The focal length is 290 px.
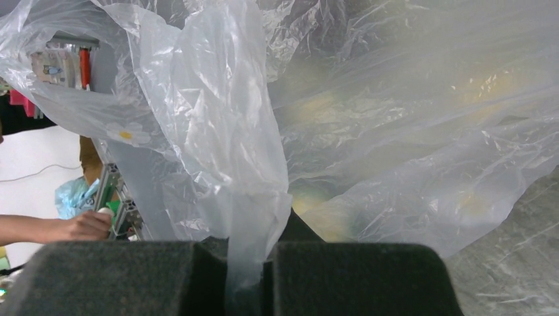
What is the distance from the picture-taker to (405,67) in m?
0.26

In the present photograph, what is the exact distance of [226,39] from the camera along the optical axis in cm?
10.0

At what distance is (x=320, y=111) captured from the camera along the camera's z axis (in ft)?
1.01

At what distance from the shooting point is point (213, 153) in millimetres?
93

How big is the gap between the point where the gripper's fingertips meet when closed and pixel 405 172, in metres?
0.17

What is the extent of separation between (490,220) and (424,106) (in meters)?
0.11

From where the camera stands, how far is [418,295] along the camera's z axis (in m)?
0.03

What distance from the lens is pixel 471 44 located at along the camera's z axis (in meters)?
0.23

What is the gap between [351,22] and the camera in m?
0.28

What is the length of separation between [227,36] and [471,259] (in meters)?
0.28

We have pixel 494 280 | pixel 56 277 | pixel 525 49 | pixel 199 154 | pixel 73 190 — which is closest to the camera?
pixel 56 277

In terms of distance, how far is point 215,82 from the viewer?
9.9 centimetres

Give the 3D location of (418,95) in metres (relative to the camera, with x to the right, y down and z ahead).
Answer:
(0.123, -0.056, 0.260)

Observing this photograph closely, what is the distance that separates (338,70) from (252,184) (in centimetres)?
23.6

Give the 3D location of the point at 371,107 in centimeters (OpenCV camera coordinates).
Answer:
(8.6, -4.9, 28.3)

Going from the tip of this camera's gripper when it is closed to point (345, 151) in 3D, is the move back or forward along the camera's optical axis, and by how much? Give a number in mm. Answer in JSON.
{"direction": "forward", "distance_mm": 148}

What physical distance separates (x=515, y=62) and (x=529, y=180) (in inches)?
3.65

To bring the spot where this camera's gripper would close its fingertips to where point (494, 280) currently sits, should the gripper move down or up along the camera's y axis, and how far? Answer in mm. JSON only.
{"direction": "down", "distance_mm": 87}

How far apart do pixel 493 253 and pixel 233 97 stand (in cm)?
26.3

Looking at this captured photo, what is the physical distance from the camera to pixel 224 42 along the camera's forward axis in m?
0.10

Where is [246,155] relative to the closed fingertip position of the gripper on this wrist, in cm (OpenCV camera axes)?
(-0.7, -1.9, -5.6)

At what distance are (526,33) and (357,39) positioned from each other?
0.13 m

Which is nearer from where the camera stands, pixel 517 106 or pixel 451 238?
pixel 517 106

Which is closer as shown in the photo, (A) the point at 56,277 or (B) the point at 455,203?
(A) the point at 56,277

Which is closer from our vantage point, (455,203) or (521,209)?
(521,209)

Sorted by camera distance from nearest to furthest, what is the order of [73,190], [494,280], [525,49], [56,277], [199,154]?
[56,277]
[199,154]
[525,49]
[494,280]
[73,190]

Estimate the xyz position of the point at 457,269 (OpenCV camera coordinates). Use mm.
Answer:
(159, 104, 261)
